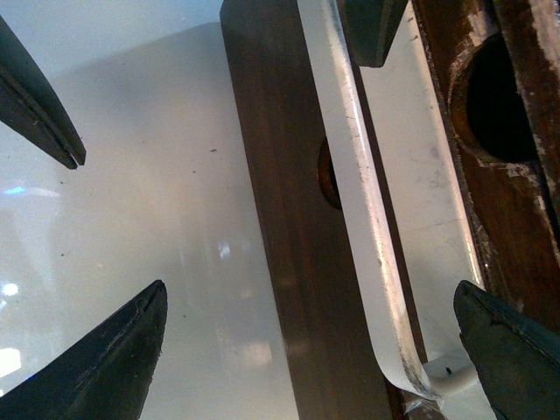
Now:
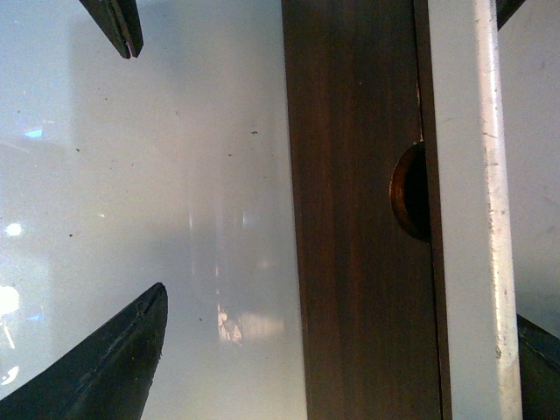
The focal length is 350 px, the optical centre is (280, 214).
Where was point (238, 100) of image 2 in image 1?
[195, 124]
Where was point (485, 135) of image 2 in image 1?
[347, 118]
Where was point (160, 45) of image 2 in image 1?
[122, 87]
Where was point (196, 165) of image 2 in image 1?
[165, 185]
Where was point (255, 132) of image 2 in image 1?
[214, 150]
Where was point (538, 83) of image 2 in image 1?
[391, 78]
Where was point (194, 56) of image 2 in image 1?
[152, 92]
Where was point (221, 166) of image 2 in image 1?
[188, 183]
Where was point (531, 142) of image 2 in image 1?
[395, 119]
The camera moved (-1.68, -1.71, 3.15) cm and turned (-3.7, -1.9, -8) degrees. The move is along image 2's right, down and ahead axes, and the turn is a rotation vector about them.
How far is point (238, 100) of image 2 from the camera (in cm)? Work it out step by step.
Same point in image 1: (195, 124)
Lens distortion: small
With the camera's turn undone = (195, 124) rotated by (3.7, 1.9, 8) degrees = (221, 90)
Parallax in x = 221 - 238 = -17 px
Pixels from centre = 221 - 280 = -59 px
Depth = (focal length · move right - pixels from centre · move ahead) / parallax = (350 · (-1.68) - (-59) · 3.15) / (-17) = (-588 - (-185.85)) / (-17) = -402.15 / (-17) = 23.7 cm
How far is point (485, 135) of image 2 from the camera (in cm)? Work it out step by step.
Same point in image 1: (347, 118)
Lens distortion: small
With the camera's turn undone = (347, 118) rotated by (3.7, 1.9, 8) degrees = (375, 104)
Parallax in x = 375 - 485 = -110 px
Pixels from centre = 375 - 280 = 95 px
Depth = (focal length · move right - pixels from centre · move ahead) / parallax = (350 · (-1.68) - 95 · 3.15) / (-110) = (-588 - 299.25) / (-110) = -887.25 / (-110) = 8.1 cm
